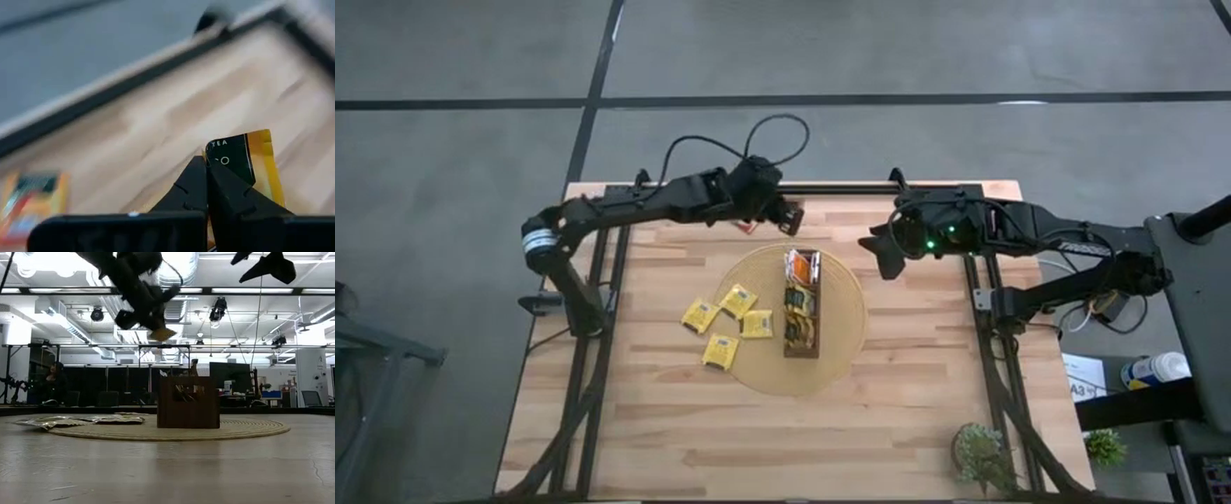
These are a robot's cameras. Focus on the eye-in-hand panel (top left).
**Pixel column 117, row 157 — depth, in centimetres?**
Approximately 30.5 centimetres.

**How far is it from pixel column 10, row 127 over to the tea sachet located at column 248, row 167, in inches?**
My estimate is 11.6 inches.

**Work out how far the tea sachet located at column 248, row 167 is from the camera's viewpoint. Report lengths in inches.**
About 4.1 inches.

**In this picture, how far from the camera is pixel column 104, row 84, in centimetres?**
About 33.4 centimetres from the camera.

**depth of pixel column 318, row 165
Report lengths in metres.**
Estimated at 0.352 metres.

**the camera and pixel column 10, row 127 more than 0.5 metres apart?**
No

